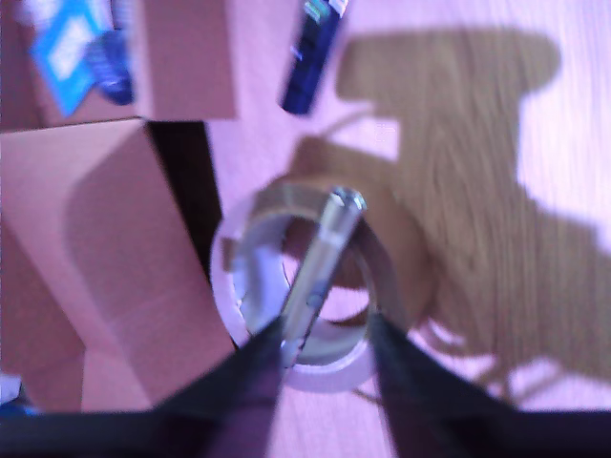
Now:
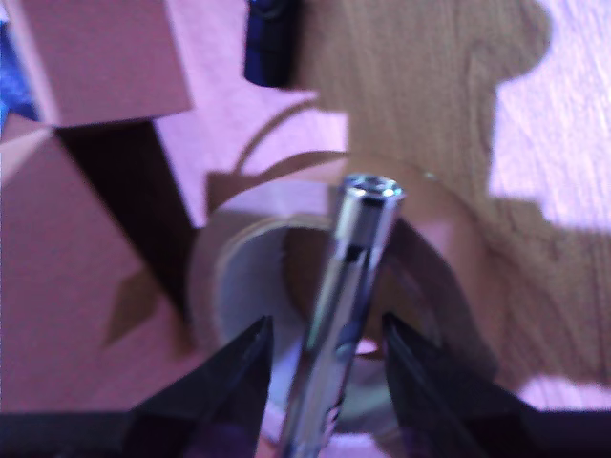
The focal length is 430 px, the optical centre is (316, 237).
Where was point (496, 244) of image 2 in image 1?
[435, 253]
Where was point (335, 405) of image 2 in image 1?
[303, 337]
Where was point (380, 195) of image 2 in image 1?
[349, 201]
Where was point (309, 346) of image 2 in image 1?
[292, 293]
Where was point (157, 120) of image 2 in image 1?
[209, 122]
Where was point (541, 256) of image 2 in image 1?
[463, 266]
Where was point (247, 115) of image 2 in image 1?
[277, 131]
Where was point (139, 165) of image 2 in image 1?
[188, 152]
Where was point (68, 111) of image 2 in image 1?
[158, 112]
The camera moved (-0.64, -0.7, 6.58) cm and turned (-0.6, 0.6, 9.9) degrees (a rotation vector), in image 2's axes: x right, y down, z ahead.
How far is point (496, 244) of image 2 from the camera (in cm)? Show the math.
In image 1: (435, 253)
Lens distortion: small
Corrected for the turn = (435, 253) rotated by (0.6, -0.6, -9.9) degrees = (431, 228)
Shift in x = 431 - 496 = -65 px
Pixels from centre = 431 - 316 = 115 px
Depth = (focal length * move right - pixels from centre * move ahead) / shift = (430 * (-0.64) - 115 * 6.58) / (-65) = (-275.2 - 756.7) / (-65) = -1031.9 / (-65) = 15.9 cm
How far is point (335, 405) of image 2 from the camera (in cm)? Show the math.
In image 1: (303, 337)
Lens distortion: small
Corrected for the turn = (303, 337) rotated by (0.6, -0.6, -9.9) degrees = (316, 333)
Shift in y = 333 - 405 = -72 px
Pixels from centre = 333 - 237 = 96 px
Depth = (focal length * move down - pixels from centre * move ahead) / shift = (430 * (-0.7) - 96 * 6.58) / (-72) = (-301 - 631.68) / (-72) = -932.68 / (-72) = 13.0 cm
